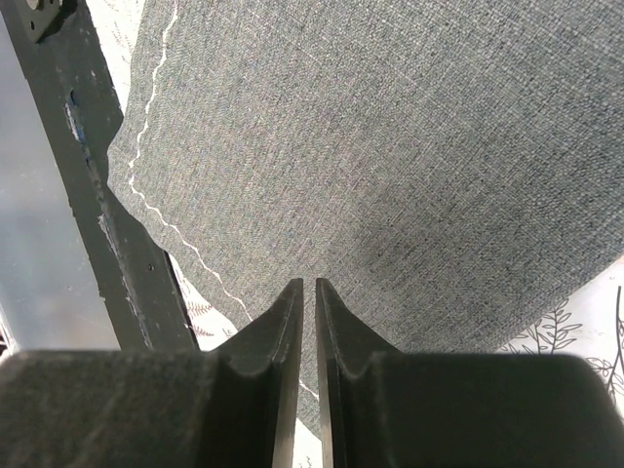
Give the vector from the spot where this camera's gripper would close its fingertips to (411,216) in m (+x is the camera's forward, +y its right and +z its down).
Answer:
(0.005, 0.041, -0.028)

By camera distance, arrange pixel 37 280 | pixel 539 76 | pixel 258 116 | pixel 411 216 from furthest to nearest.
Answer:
pixel 37 280 → pixel 258 116 → pixel 411 216 → pixel 539 76

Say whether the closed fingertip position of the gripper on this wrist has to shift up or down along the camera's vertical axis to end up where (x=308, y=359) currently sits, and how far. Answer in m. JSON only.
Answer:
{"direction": "down", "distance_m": 0.048}

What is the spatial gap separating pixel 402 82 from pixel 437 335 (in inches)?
4.10

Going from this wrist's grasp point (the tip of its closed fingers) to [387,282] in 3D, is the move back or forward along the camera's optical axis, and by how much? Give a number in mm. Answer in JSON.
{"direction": "forward", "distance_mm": 22}

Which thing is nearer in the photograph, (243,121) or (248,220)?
(243,121)

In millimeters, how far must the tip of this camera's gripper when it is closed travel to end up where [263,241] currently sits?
69

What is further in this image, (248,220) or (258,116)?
(248,220)

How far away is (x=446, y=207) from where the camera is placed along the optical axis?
5.70 inches

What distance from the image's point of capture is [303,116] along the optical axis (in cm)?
16.9

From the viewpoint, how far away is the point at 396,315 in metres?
0.174

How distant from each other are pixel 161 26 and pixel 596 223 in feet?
0.744

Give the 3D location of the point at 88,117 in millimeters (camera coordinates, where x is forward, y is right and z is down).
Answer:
(284, -168, -91)

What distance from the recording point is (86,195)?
12.57 inches

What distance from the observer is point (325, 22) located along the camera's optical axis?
151mm

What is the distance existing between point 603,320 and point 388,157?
0.093 meters

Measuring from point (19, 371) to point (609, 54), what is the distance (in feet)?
0.478

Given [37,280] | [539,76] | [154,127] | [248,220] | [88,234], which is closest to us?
[539,76]

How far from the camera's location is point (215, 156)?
21.5cm

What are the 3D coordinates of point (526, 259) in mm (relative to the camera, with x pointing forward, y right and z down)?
(134, 76, 8)

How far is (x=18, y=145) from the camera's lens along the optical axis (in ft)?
1.240

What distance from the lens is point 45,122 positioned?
0.328m

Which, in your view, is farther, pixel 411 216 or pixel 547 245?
pixel 411 216

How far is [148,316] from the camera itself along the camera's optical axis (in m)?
0.312

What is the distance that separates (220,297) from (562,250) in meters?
0.190

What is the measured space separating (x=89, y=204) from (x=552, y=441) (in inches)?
14.14

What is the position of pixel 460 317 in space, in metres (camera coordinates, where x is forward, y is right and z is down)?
(0.155, 0.060, 0.032)
